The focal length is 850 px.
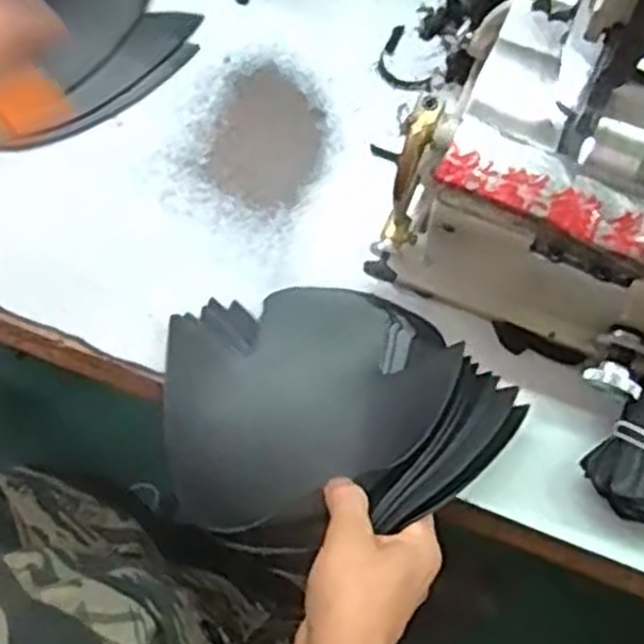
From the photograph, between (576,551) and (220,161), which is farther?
(220,161)

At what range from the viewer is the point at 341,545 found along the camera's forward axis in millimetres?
451

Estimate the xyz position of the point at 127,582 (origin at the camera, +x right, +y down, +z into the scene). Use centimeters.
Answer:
(-10.5, 14.2, 48.1)

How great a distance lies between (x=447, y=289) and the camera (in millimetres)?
557

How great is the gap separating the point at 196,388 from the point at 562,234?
25.7cm

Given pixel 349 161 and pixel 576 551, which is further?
pixel 349 161

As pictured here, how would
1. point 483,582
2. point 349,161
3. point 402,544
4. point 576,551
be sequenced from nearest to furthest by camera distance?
point 402,544 → point 576,551 → point 349,161 → point 483,582

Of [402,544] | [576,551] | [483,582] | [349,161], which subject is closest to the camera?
[402,544]

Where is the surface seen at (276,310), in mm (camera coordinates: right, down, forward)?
(-30, -8, 576)

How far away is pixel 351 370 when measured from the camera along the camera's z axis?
54.6cm

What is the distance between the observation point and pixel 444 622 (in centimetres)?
121.6

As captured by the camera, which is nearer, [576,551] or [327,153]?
[576,551]

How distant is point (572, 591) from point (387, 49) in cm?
93.6

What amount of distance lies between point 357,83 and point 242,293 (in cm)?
17.8

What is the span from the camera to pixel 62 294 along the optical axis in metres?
0.610

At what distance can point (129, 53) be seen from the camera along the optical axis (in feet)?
2.069

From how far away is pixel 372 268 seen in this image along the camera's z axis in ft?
1.774

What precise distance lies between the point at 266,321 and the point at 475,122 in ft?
0.660

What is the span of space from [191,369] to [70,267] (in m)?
0.123

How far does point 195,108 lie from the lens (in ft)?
2.040

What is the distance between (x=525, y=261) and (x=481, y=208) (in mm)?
89

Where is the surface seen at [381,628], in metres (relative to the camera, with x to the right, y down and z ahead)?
(0.030, 0.153, 0.429)

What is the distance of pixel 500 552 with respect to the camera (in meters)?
1.195
